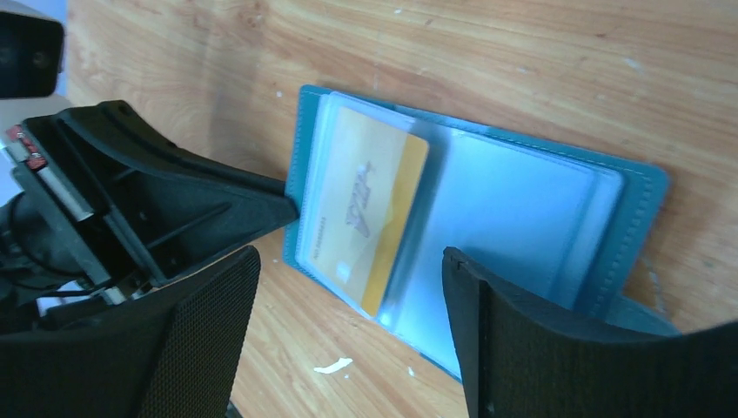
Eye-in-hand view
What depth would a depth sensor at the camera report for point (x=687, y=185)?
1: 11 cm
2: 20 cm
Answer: 1
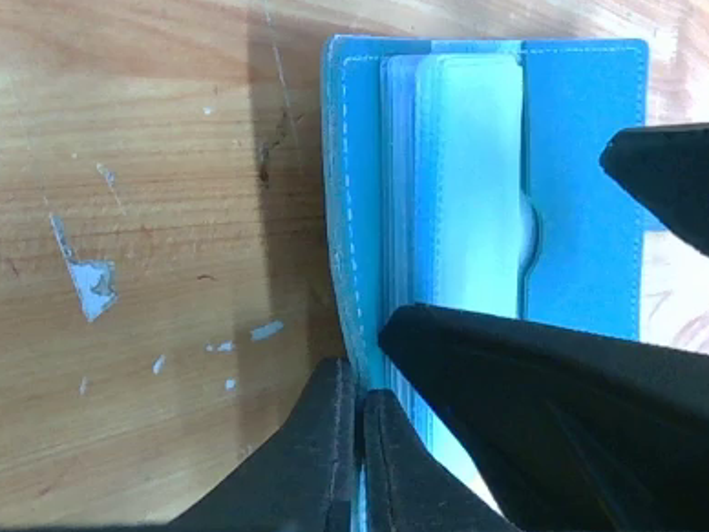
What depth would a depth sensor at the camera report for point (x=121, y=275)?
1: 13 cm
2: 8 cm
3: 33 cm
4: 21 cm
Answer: 1
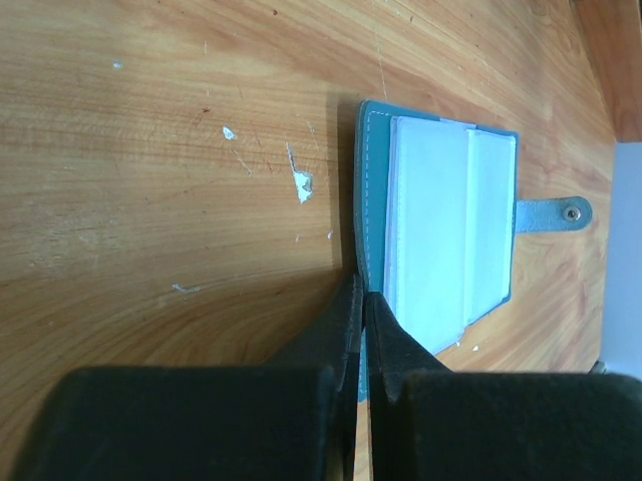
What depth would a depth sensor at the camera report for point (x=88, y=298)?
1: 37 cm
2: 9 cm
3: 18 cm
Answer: 2
